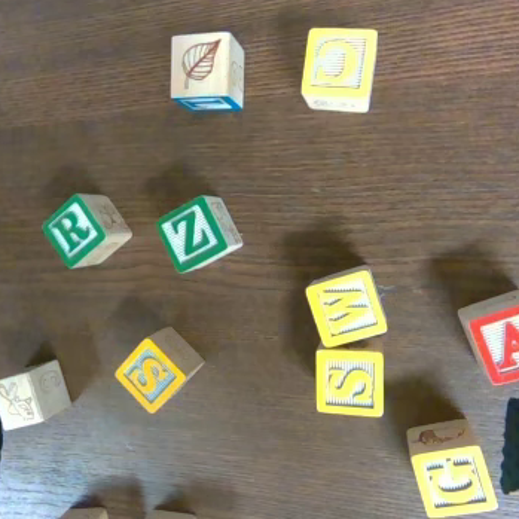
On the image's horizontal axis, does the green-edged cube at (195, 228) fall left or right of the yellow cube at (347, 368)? Left.
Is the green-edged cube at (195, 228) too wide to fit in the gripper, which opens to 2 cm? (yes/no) Yes.
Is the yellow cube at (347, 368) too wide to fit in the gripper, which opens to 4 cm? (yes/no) No.
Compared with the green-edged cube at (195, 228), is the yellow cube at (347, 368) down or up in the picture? Down.
